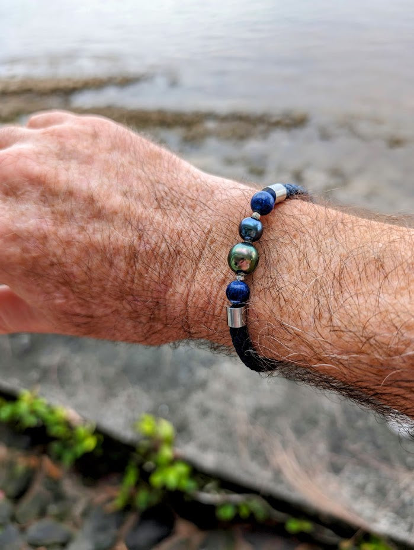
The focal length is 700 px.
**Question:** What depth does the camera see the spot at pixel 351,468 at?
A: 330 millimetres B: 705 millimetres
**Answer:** A: 330 millimetres

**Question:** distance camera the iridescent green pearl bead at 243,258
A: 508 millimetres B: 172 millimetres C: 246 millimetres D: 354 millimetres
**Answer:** C: 246 millimetres

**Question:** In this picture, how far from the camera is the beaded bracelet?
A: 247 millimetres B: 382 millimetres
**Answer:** A: 247 millimetres

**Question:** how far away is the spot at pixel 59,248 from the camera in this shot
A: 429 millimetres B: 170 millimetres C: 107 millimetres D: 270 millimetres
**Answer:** D: 270 millimetres

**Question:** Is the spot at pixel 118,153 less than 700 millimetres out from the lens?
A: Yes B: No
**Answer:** A: Yes

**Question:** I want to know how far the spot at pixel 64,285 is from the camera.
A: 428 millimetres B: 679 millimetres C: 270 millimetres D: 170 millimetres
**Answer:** C: 270 millimetres

